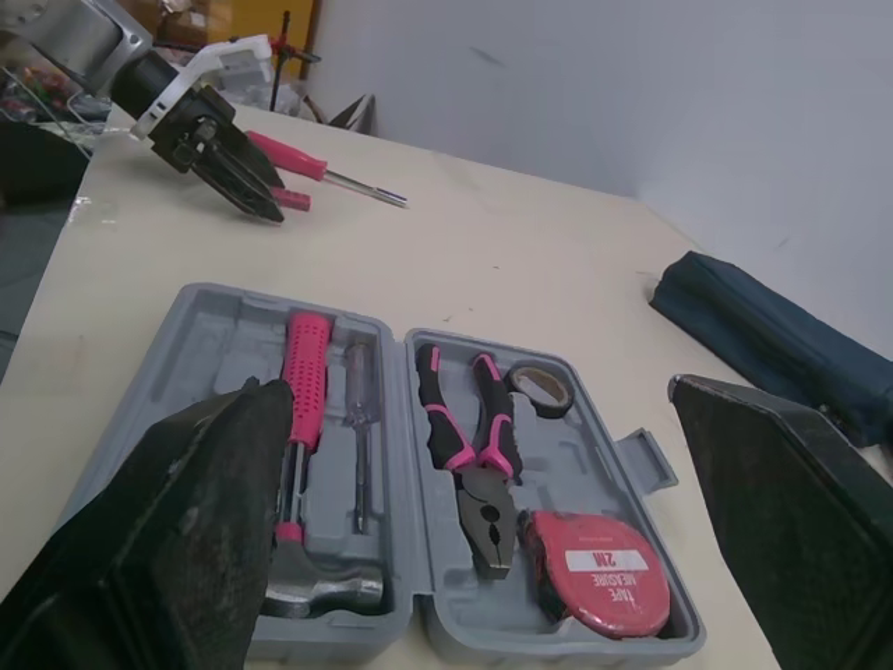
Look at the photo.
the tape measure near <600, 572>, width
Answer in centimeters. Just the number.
5.8
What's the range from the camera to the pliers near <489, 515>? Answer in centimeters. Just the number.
24.9
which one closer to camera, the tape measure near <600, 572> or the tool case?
tape measure
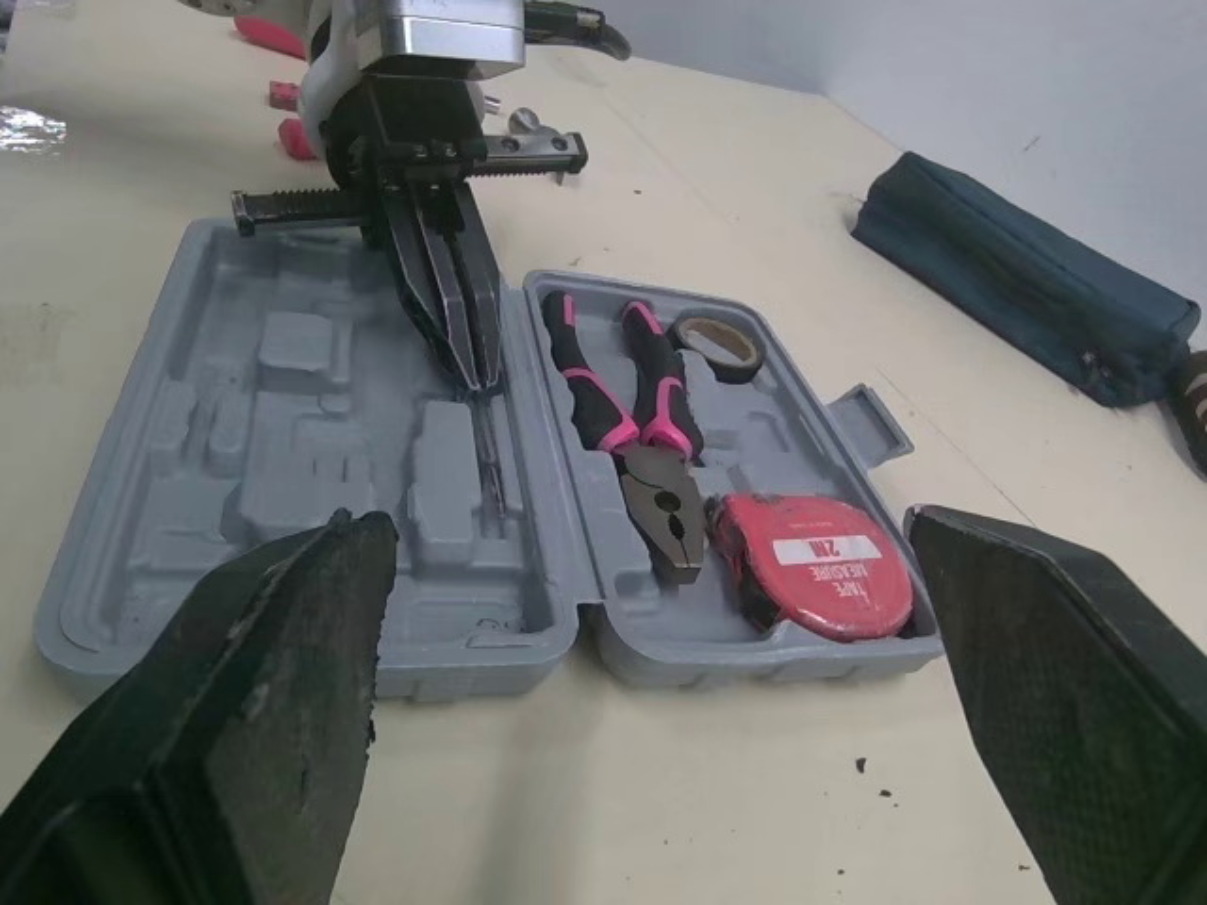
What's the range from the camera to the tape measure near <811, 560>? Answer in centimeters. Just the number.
23.3
